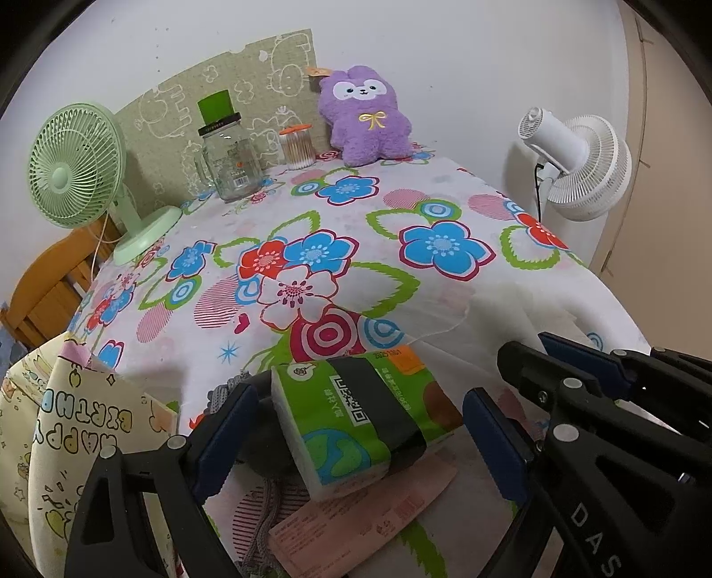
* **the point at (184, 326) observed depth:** 209 mm
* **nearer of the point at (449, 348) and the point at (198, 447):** the point at (198, 447)
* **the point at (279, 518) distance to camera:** 105 mm
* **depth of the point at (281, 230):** 285 mm
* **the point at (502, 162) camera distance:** 580 mm
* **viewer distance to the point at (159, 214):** 412 mm
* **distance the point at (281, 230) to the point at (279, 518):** 268 mm
